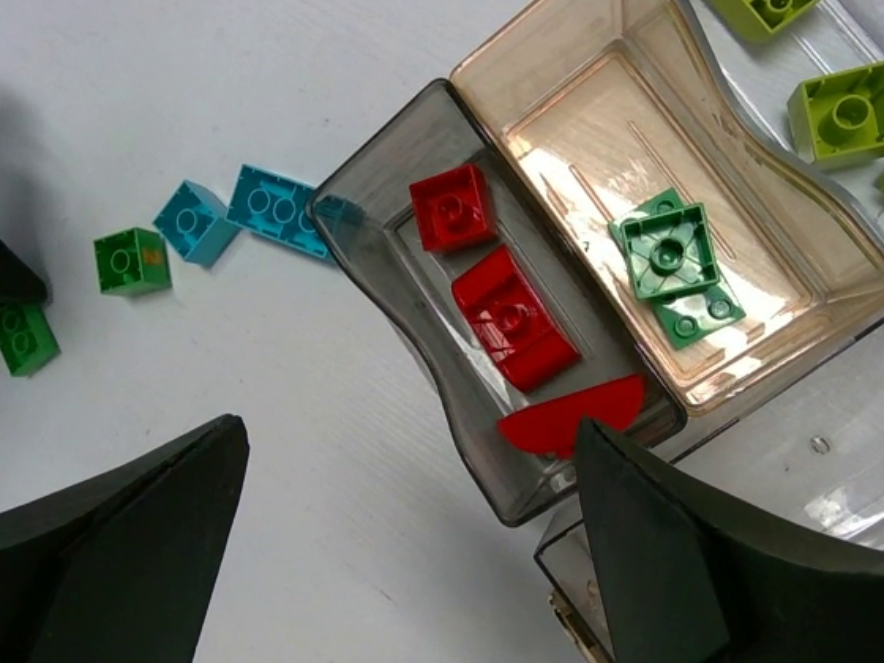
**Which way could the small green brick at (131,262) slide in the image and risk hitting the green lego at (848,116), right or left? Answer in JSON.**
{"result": "right"}

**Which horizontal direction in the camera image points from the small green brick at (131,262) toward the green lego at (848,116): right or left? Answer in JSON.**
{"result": "right"}

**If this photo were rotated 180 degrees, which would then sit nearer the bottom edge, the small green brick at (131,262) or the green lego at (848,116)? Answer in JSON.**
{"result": "the green lego"}

